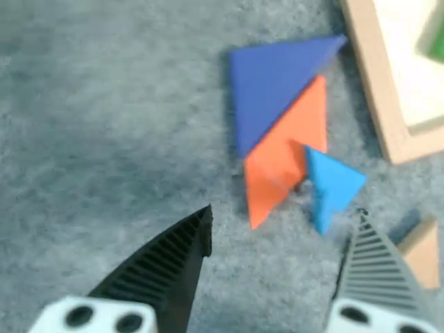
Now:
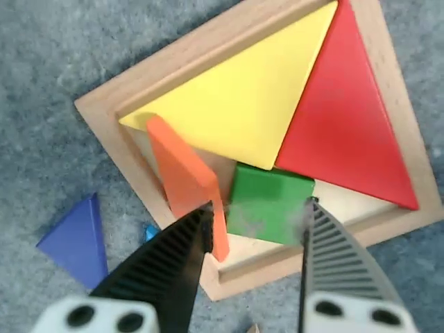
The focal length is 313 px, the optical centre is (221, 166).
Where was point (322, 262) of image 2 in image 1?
on the gripper
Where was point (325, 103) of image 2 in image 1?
out of view
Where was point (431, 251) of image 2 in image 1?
out of view
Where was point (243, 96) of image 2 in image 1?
out of view
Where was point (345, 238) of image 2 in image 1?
on the gripper
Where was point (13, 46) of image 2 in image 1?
out of view
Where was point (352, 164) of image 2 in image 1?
out of view
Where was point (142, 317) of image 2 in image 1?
on the gripper
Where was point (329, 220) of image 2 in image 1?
on the gripper
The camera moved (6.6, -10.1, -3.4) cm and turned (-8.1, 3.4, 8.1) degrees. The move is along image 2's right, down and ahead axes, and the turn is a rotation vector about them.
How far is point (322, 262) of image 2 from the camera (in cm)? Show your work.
In image 1: it moves with the camera, so can't triangulate
Depth ≈ 8.9 cm
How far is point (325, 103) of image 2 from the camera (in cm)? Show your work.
In image 1: out of view, so can't triangulate
Depth ≈ 12.3 cm
